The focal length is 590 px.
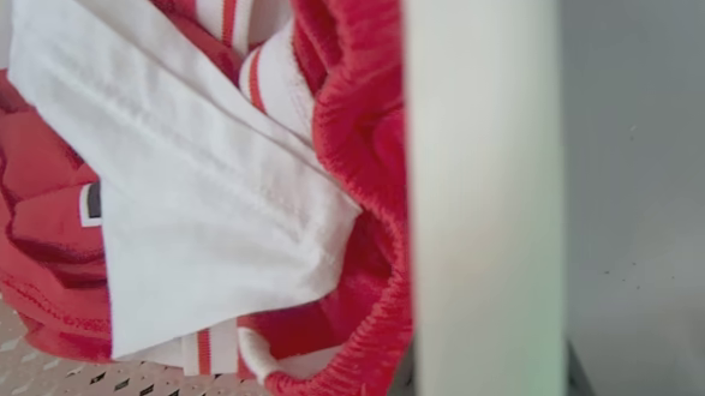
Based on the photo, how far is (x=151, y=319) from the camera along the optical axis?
0.19 meters

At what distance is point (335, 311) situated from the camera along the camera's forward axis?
0.18 m

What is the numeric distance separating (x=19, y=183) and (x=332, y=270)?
131 mm

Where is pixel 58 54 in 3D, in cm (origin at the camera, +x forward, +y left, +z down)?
(18.7, 7.9, -3.9)

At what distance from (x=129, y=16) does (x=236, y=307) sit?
8.8cm

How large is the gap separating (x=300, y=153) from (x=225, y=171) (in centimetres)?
2.1

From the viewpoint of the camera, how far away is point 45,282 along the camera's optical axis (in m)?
0.22

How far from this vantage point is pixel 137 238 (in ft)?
0.62

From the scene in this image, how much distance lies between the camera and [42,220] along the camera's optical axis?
0.729 ft

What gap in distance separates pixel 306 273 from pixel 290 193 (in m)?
0.02

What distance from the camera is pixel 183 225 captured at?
182mm

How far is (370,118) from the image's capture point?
0.15 m

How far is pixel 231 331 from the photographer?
204 millimetres

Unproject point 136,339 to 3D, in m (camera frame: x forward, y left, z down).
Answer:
(0.194, 0.065, 0.043)

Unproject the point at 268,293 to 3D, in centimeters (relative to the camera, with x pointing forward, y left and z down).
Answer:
(17.4, 2.3, 2.7)

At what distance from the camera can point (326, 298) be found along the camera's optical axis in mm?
182
